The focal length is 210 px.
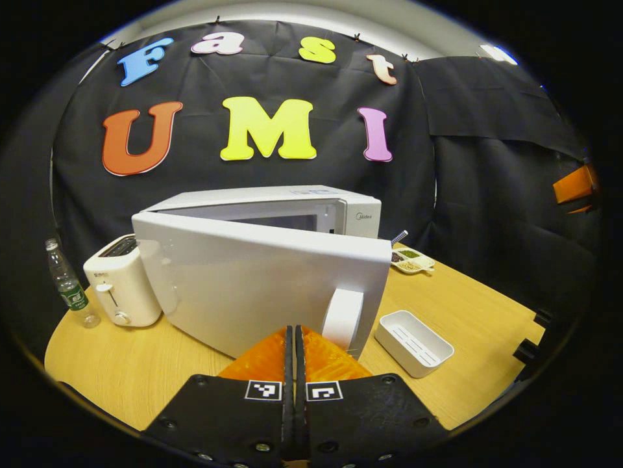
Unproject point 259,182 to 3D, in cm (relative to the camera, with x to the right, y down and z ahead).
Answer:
(-17.4, -19.8, 67.1)

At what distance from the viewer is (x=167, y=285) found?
0.217 meters

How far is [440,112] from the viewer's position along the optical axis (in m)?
0.744

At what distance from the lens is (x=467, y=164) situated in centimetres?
76.2

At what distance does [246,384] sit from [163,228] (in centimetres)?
19.4

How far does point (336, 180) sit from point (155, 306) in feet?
2.431

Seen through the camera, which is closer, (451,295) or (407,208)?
(451,295)

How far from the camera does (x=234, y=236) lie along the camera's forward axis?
154 millimetres

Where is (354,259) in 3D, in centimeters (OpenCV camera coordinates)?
(2.8, 1.9, 13.4)

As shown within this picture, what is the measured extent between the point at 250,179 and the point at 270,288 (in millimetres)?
584

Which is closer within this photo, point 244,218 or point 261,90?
point 244,218

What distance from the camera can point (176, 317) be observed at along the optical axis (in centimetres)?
25.1

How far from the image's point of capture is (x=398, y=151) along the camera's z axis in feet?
2.744

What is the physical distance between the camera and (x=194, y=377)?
0.187 ft

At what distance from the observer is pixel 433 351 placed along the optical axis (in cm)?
24.1

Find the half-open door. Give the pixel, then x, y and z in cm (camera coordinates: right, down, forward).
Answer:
[263,279], at (-3.8, 4.1, 15.9)

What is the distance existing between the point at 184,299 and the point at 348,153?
0.786 metres

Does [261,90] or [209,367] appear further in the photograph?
[261,90]
